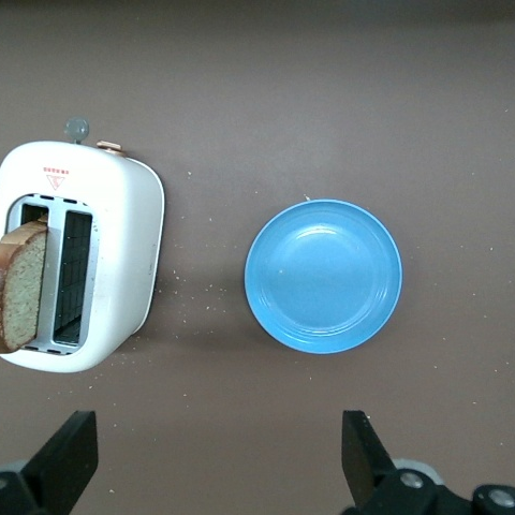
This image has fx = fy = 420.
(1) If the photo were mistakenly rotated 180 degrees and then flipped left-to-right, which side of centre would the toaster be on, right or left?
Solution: left
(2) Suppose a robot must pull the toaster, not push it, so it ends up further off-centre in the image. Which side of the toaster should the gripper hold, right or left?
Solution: left
